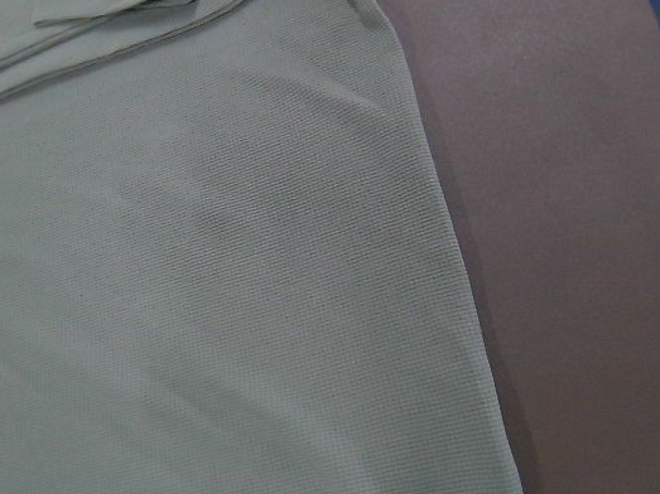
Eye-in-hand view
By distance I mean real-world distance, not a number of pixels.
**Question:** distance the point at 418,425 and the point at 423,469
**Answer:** around 0.019 m

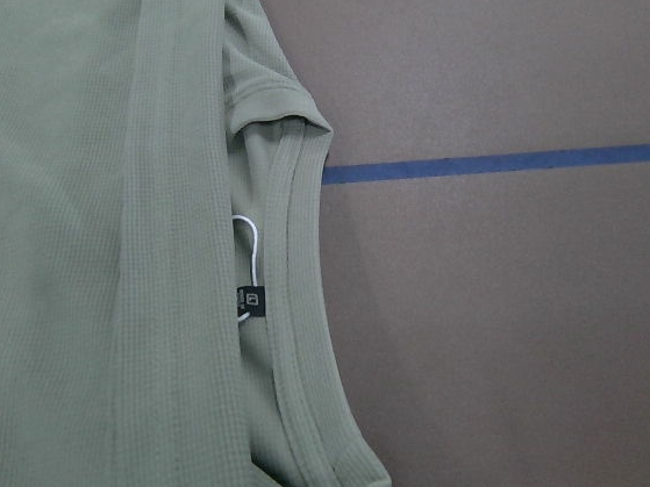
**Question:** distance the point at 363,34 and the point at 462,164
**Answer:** around 0.099 m

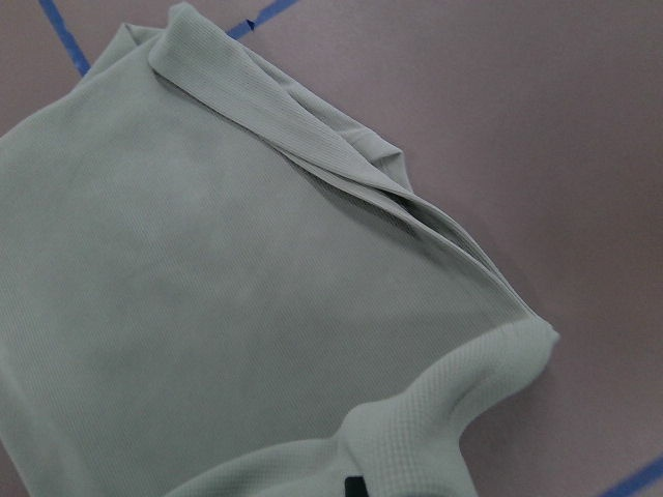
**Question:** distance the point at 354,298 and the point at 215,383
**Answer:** around 0.109 m

